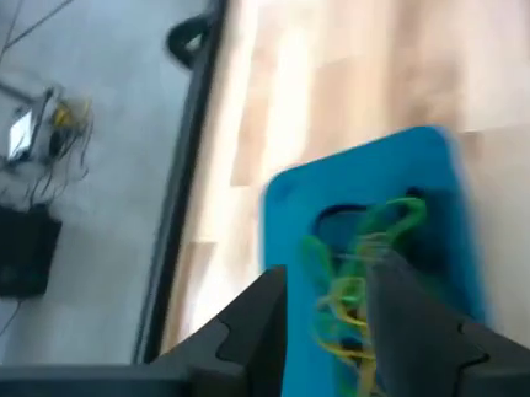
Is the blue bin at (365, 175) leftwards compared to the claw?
nope
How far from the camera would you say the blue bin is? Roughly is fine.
252 mm
